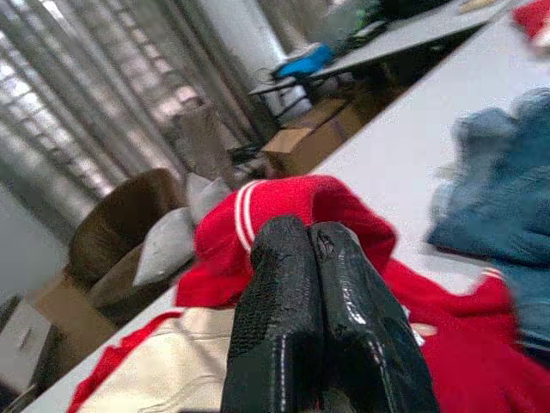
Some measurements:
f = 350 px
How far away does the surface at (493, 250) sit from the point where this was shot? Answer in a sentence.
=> I'd estimate 300 mm.
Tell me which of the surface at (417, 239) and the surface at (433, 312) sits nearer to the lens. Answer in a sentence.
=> The surface at (433, 312) is in front.
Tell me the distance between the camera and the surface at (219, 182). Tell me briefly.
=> Roughly 1188 mm.
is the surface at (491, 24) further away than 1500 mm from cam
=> No
